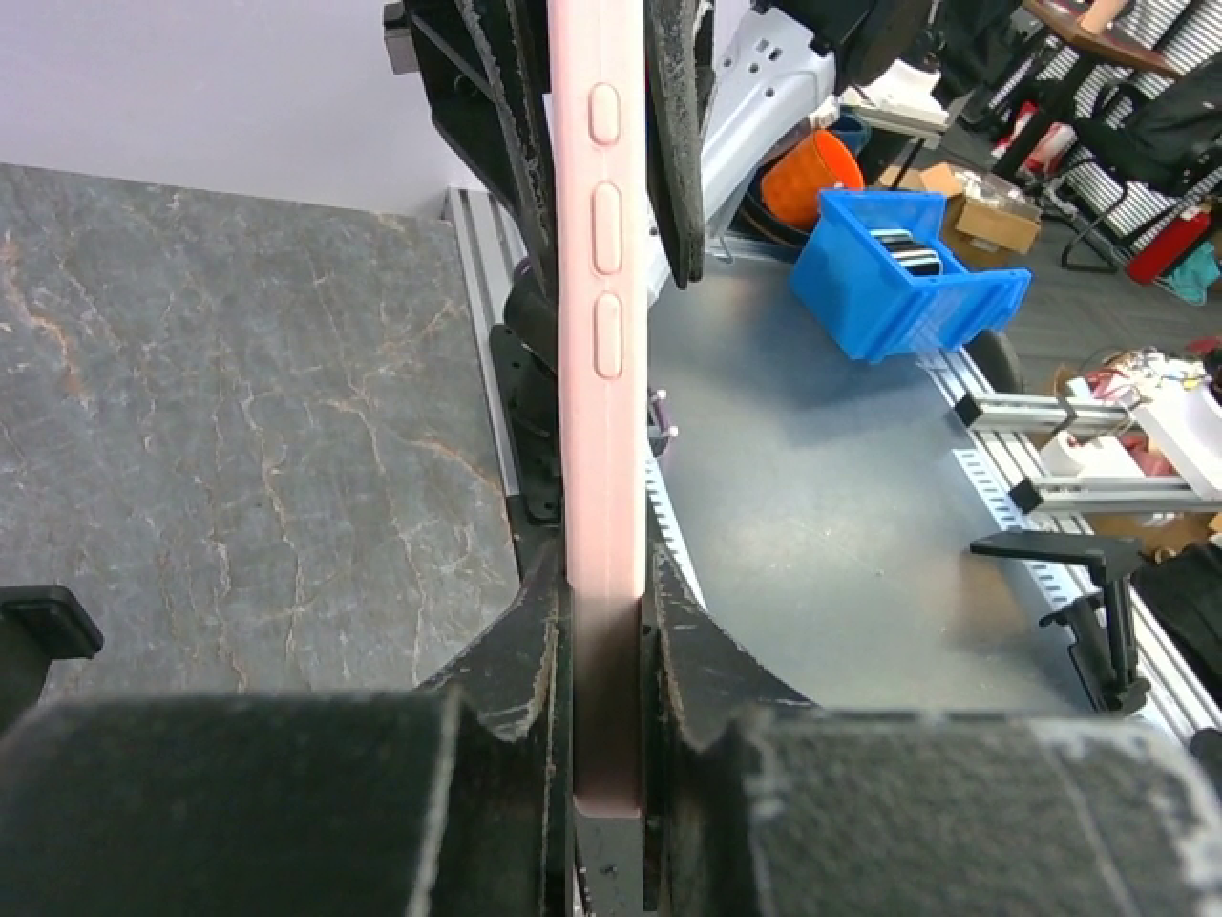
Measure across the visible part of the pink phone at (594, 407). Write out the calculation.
Real size ~ 1.1 cm
Edges: (560, 408), (644, 406)
Size in pixels = sqrt((644 - 560)**2 + (408 - 406)**2) = 84 px
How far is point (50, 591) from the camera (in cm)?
22.4
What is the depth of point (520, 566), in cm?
50.8
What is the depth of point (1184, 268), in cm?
369.0
